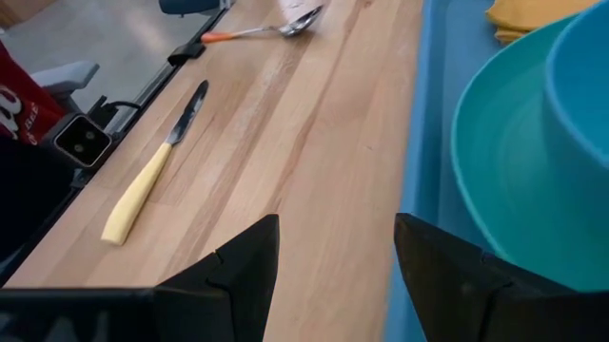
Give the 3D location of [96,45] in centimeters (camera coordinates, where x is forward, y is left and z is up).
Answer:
(306.7, 210.3, 128.9)

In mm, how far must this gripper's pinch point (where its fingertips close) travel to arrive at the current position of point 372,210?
109

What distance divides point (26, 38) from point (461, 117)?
532.5 cm

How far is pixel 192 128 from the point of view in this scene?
32.9 cm

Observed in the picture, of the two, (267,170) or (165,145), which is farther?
(165,145)

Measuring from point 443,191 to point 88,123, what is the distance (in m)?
0.348

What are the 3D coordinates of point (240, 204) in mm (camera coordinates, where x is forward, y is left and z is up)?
(248, 53, -25)

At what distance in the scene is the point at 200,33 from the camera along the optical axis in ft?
1.527

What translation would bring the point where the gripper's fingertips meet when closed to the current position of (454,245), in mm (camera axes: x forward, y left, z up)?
(-31, -27, 0)

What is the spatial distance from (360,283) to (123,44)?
346.0 cm

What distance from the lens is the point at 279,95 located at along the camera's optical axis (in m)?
0.319

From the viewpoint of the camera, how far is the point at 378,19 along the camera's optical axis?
35.1 centimetres

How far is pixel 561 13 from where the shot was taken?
9.94 inches

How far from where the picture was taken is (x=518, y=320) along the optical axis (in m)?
0.052

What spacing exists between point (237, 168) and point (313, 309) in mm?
140

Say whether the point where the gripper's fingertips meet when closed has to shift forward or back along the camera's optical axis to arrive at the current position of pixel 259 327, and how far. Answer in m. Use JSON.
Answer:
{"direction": "back", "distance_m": 0.029}

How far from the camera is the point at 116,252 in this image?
0.257 meters

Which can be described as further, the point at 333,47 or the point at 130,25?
the point at 130,25

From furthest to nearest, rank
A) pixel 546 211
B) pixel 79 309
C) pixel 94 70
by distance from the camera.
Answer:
pixel 94 70
pixel 546 211
pixel 79 309

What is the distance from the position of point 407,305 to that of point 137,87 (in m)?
2.579

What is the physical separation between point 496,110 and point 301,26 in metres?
0.246

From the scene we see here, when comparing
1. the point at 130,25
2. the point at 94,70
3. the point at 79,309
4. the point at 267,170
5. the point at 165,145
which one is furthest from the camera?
the point at 130,25

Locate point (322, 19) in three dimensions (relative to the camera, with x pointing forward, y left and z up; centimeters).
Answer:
(38.8, -2.0, 19.4)

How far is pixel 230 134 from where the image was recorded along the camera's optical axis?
1.000ft

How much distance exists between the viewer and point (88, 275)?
0.823ft

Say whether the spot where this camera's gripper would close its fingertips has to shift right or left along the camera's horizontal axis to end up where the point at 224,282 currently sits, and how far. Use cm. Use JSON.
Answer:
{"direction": "left", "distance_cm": 2.7}

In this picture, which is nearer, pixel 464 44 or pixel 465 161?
pixel 465 161
